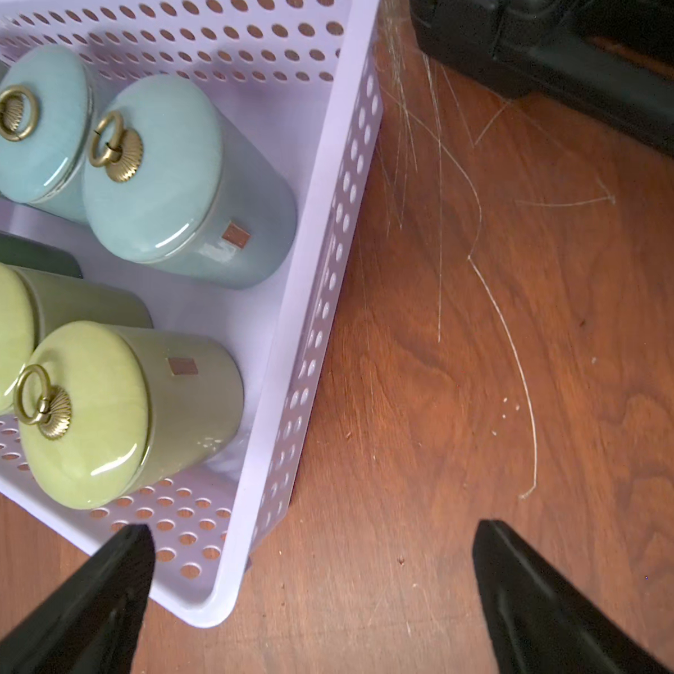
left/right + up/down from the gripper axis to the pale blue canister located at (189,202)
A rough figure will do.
5 cm to the left, 6 cm up
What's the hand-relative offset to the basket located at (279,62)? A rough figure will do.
2 cm to the left, 12 cm up, 19 cm forward
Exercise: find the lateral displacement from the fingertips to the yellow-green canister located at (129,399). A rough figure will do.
8 cm to the left
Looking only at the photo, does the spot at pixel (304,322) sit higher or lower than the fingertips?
higher
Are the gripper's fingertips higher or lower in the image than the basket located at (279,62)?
lower
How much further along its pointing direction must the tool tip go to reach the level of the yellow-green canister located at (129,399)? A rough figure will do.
7 cm
